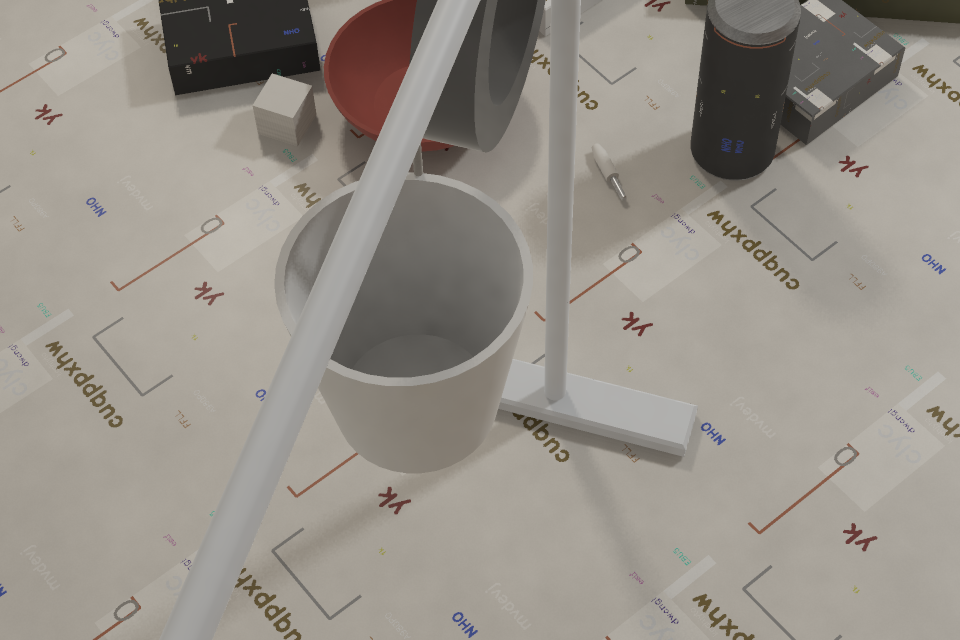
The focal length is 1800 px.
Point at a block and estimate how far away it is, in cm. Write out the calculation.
Position in the image: (284, 109)
Edges: (255, 100), (313, 118)
Apparent size = sqrt((313 - 255)^2 + (118 - 100)^2) = 61 px
Real size: about 4.0 cm
Depth = focal length * real size / apparent size = 1800 * 4.0 / 61 = 118.0 cm
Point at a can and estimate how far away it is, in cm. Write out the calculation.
Position in the image: (743, 85)
Edges: (698, 82), (785, 92)
Apparent size = sqrt((785 - 698)^2 + (92 - 82)^2) = 88 px
Real size: about 5.1 cm
Depth = focal length * real size / apparent size = 1800 * 5.1 / 88 = 104.3 cm
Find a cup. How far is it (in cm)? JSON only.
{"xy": [418, 321], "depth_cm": 62.5}
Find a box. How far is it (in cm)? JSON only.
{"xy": [835, 67], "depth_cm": 113.1}
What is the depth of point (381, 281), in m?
0.61
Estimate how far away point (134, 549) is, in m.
0.99
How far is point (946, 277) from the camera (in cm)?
107.8
